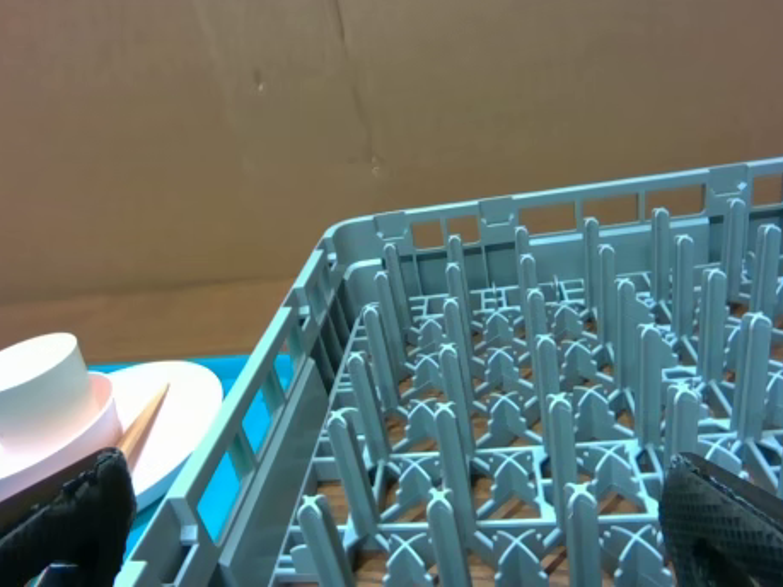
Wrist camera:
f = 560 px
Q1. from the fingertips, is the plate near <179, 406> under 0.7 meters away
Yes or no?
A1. Yes.

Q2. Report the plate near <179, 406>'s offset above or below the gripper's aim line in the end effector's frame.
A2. 0.199 meters down.

